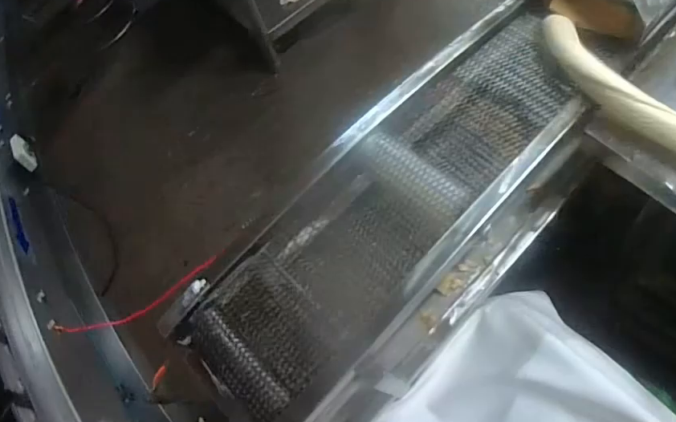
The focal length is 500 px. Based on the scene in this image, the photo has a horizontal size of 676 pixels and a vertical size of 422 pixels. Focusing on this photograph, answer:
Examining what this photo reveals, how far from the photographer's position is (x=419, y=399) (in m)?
0.670

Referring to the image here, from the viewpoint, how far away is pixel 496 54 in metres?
0.672

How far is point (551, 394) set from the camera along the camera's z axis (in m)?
0.521

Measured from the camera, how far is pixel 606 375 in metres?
0.470

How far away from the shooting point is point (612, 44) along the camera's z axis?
1.933ft

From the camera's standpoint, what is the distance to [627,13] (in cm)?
55.2

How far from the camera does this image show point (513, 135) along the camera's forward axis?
0.591 meters

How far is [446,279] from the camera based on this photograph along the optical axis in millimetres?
710

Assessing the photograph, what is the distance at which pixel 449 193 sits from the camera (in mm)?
577
